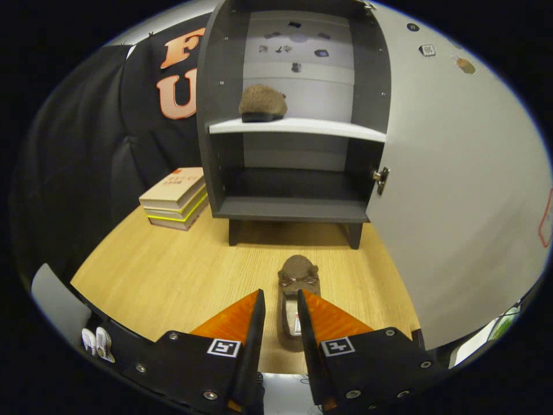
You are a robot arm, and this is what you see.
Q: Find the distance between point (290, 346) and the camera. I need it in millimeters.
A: Roughly 224 millimeters from the viewpoint.
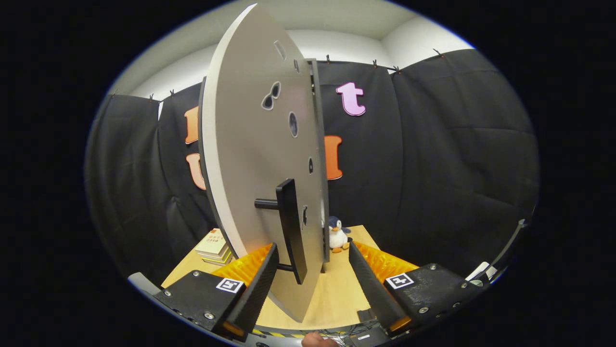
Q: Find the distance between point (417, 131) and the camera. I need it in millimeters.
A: Roughly 754 millimeters from the viewpoint.
